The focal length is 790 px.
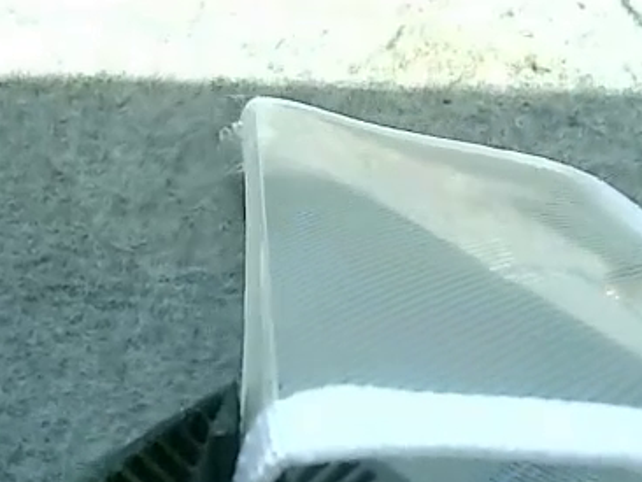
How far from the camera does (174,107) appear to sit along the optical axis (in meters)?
0.32

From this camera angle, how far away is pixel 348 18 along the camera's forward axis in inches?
13.36

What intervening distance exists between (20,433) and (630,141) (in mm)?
256

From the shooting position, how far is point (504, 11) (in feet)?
1.13

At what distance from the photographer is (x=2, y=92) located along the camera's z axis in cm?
32.0

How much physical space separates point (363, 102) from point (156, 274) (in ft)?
0.36

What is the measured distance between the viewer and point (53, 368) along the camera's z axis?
279 mm

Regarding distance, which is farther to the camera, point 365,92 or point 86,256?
point 365,92

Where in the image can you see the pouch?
(493, 311)

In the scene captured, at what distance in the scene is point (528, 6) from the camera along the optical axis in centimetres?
34.5

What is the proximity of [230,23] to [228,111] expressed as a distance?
4.1 centimetres

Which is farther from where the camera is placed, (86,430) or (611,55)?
(611,55)

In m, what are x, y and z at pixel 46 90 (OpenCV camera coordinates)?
(-0.112, -0.061, 0.321)

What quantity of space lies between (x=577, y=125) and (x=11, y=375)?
0.778 feet

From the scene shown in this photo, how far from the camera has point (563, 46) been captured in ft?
1.11

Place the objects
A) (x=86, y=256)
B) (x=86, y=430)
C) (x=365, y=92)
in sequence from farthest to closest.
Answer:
(x=365, y=92), (x=86, y=256), (x=86, y=430)

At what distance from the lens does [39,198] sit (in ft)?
0.99

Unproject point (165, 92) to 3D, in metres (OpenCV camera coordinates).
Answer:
(-0.063, -0.060, 0.323)
